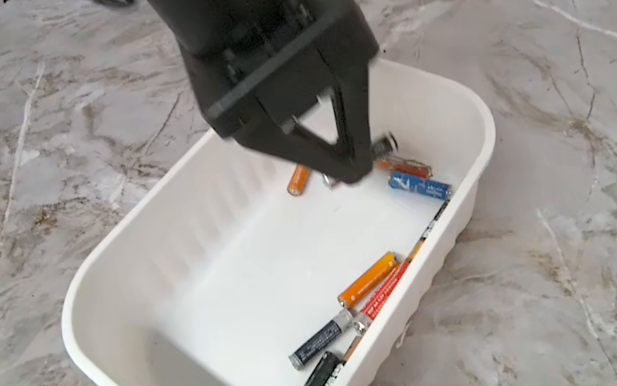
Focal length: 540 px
Which is farther out, the spot at pixel [352, 270] or the spot at pixel [33, 115]? -> My answer is the spot at pixel [33, 115].
distance from camera to the spot at pixel [430, 385]? -> It's about 0.281 metres away.
Find the real distance, not the image one, between the spot at pixel [367, 337] and the spot at pixel [430, 385]. -> About 0.067 metres.
How far is the spot at pixel [66, 248] from me, looking through this camera? -> Depth: 0.403 metres.
Distance of the spot at pixel [583, 163] from the lens? -> Somewhere near 0.354 metres.
depth from camera for the spot at pixel [367, 337] -> That's 0.240 metres.
